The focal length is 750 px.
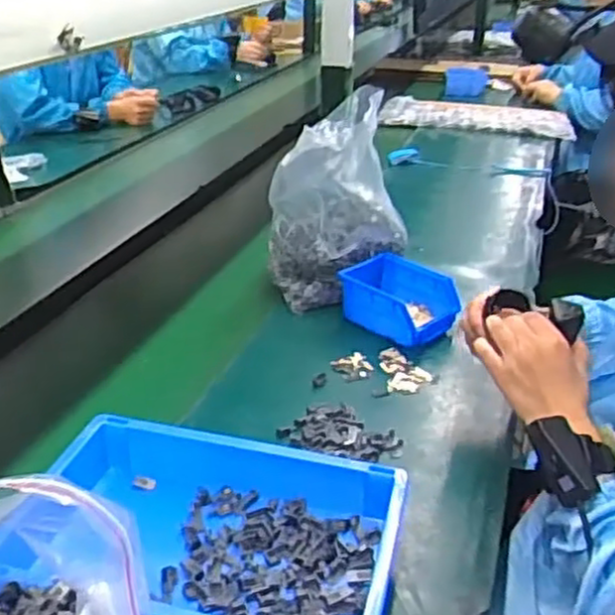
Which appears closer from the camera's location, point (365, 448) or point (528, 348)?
point (528, 348)

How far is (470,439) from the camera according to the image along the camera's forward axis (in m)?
0.839

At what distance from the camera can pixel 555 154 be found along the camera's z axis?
2072 mm

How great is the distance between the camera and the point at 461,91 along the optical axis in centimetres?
251.2

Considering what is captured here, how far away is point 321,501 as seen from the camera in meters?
0.713

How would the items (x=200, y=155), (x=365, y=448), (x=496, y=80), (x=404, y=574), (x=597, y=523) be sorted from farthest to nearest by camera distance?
(x=496, y=80), (x=200, y=155), (x=365, y=448), (x=404, y=574), (x=597, y=523)

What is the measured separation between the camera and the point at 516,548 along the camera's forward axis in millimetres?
789

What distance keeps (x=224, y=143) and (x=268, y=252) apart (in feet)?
3.525

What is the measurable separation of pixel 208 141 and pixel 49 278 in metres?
0.721

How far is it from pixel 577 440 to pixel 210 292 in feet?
2.191

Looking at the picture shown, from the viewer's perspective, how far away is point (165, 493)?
711mm

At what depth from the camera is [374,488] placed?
0.676 meters

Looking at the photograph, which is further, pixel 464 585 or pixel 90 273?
pixel 90 273

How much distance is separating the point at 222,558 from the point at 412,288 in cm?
57.1

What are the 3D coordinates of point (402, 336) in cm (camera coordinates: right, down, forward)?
(12.6, 3.9, 99.0)

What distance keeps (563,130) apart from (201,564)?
1.705m

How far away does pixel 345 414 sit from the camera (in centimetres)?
85.2

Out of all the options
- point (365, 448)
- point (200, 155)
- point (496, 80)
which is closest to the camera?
point (365, 448)

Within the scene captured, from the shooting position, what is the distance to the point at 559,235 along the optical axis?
2.143m

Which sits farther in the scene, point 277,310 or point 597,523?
point 277,310

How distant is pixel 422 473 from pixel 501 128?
147.2cm

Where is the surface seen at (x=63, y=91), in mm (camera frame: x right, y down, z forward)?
(-719, -637, 2208)

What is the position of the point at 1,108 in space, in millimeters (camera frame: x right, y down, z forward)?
(-882, -573, 2154)
